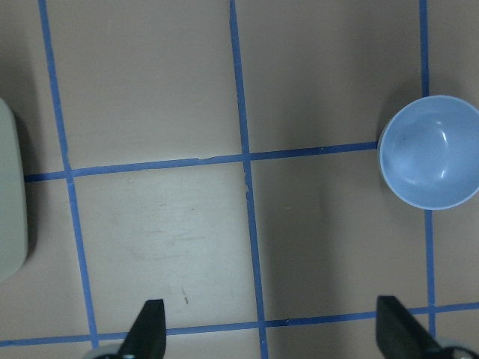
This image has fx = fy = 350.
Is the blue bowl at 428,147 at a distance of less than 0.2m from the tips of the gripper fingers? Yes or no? no
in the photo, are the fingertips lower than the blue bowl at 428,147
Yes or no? yes
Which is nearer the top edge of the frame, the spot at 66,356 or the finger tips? the finger tips
